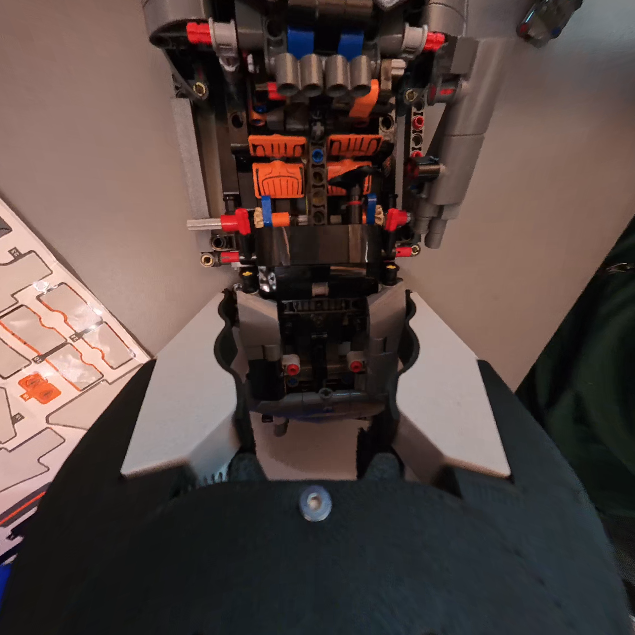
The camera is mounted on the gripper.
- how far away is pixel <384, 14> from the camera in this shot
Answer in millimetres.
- 86 millimetres
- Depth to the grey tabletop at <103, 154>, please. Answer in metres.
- 0.123 metres
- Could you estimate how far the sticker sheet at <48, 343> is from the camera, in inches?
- 5.2 inches
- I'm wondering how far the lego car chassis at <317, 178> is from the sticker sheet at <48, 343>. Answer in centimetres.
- 15.3 centimetres
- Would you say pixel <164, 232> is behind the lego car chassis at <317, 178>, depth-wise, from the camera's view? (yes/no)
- yes
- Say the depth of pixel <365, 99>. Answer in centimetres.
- 9.8 centimetres
